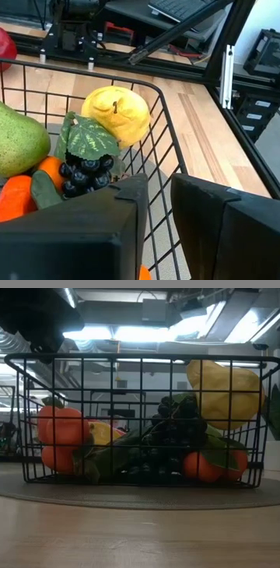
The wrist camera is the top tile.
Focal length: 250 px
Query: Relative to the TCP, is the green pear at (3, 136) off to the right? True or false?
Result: false
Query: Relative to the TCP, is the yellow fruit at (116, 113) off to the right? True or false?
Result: false
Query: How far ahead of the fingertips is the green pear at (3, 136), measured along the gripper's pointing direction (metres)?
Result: approximately 0.14 metres
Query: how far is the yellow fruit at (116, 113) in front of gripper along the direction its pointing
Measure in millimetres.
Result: approximately 156 millimetres
